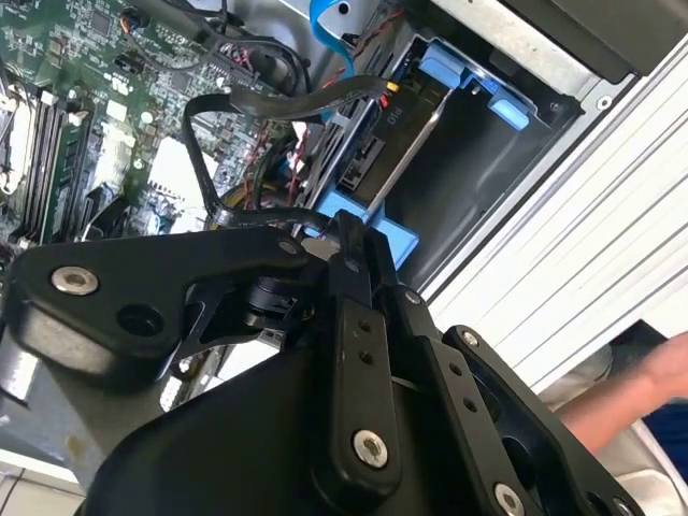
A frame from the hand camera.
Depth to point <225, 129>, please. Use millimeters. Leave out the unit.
318
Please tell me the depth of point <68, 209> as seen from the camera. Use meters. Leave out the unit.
0.353
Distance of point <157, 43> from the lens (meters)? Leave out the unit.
0.290
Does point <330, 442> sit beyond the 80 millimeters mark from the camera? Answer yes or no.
no
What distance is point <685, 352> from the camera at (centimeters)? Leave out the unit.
54.1
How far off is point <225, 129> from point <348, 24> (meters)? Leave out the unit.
0.145
